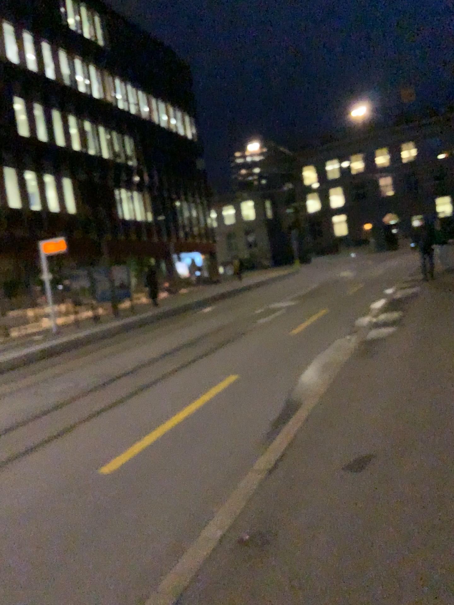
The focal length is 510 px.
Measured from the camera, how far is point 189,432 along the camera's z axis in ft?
16.1

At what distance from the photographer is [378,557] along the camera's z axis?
2402 millimetres

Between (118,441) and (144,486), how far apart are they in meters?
1.14

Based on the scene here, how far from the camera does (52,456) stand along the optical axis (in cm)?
477

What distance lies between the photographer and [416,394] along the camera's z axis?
4.61 meters

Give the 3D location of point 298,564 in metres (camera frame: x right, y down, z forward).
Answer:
(0.34, 1.28, 2.44)

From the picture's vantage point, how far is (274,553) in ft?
8.43

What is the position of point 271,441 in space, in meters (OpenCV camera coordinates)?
(0.38, 1.19, 4.18)

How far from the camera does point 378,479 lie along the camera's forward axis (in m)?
3.16

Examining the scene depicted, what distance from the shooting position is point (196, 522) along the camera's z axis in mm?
3221

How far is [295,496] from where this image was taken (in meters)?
3.13

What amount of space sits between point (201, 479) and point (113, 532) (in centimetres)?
79

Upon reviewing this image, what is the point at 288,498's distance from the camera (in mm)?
3113

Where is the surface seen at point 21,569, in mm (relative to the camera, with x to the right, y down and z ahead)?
(-1186, 1587, 2963)
